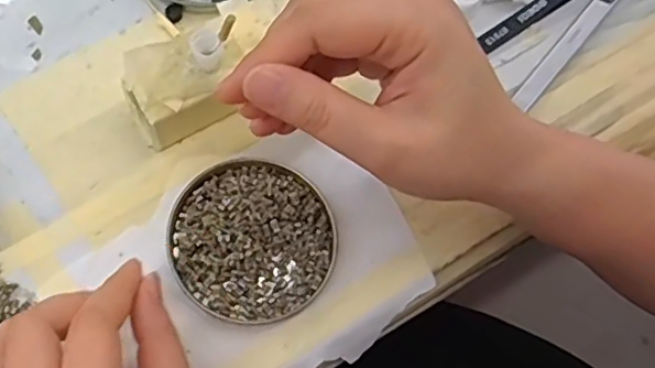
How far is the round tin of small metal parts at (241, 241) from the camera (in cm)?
30.7
